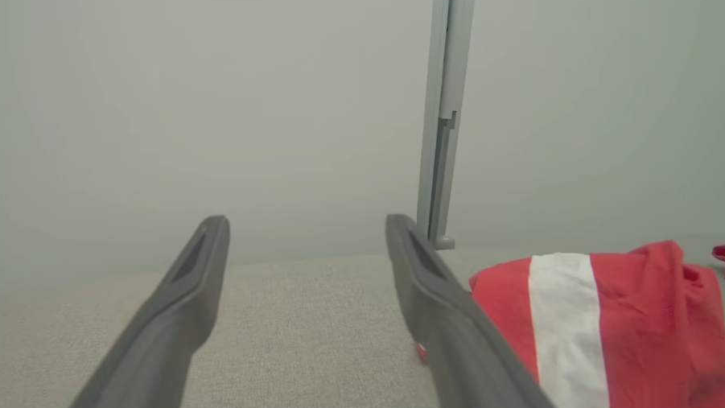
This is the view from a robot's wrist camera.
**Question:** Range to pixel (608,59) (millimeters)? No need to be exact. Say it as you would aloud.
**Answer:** Seven hundred ninety-one millimetres

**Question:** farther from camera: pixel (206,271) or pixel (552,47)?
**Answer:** Pixel (552,47)

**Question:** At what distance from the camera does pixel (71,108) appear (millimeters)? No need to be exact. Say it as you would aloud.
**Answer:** Five hundred seventy-three millimetres

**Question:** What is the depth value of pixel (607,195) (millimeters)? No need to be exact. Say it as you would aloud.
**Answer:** Nine hundred nine millimetres

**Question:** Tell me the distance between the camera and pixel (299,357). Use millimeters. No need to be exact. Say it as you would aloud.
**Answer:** Three hundred twelve millimetres

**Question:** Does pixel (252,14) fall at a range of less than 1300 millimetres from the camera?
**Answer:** Yes

